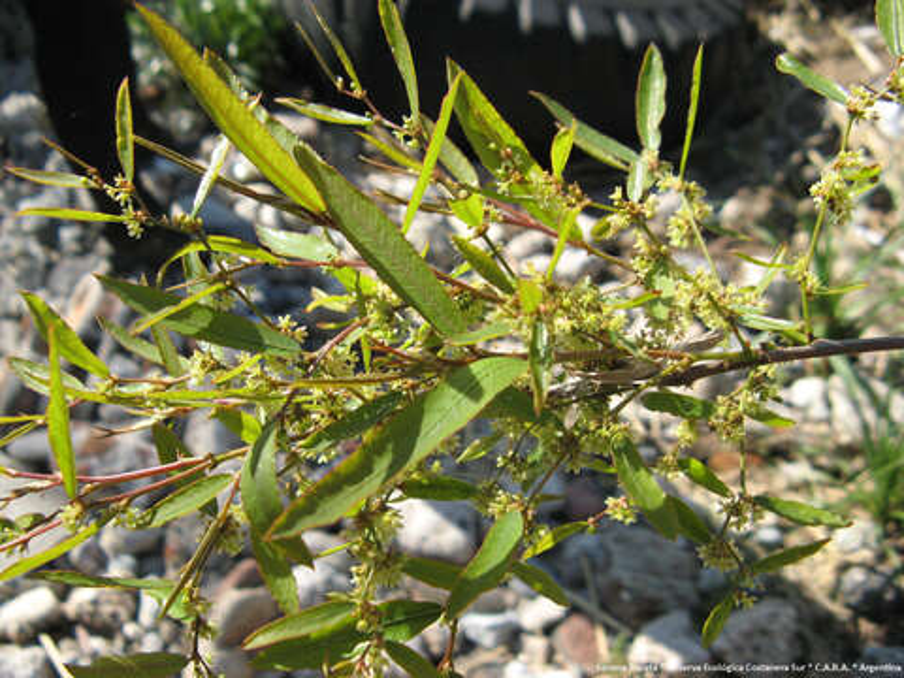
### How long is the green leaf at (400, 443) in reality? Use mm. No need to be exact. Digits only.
65

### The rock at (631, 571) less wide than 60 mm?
Yes.

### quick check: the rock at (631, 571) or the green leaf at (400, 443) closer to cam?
green leaf

